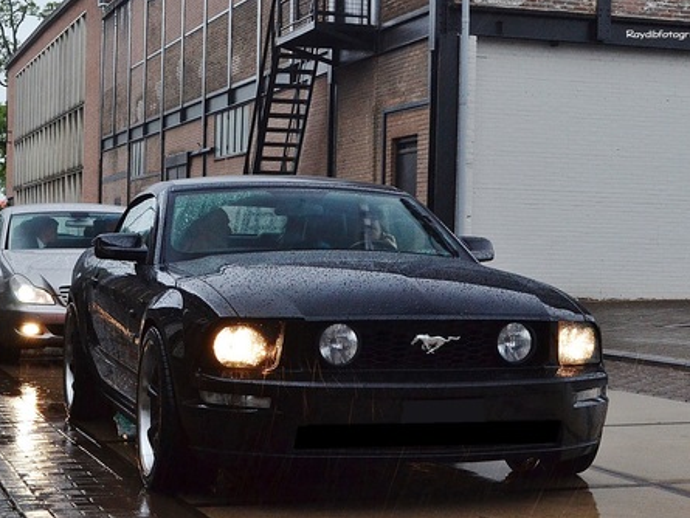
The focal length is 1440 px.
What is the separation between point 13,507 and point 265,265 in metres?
1.50

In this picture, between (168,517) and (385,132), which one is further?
(385,132)

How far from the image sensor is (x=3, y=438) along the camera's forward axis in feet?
26.7

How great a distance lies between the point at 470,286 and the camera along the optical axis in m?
6.12

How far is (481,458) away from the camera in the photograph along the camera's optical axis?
19.2 ft

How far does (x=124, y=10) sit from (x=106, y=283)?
4364 centimetres

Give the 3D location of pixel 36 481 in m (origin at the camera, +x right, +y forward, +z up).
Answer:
(-1.45, 6.72, -1.04)

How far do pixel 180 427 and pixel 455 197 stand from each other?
18.0m

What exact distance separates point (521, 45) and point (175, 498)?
18811 millimetres

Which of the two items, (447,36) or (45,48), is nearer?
(447,36)

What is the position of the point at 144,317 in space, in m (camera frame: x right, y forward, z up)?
(-0.92, 6.58, -0.27)

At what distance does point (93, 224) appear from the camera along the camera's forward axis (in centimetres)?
1387

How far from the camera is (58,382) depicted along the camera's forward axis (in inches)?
455

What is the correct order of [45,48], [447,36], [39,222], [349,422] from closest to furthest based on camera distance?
1. [349,422]
2. [39,222]
3. [447,36]
4. [45,48]

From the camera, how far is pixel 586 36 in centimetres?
2428

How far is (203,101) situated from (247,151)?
761 cm

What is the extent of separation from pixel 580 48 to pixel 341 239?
18225mm

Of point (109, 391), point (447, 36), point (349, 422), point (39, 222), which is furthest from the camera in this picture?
point (447, 36)

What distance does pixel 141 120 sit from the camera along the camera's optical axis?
45682 mm

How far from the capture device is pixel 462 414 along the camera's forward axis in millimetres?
5738

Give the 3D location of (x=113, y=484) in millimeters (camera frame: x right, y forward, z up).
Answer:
(-1073, 6661, -1048)

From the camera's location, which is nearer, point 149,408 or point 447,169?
point 149,408

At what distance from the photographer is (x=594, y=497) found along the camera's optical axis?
6312 millimetres
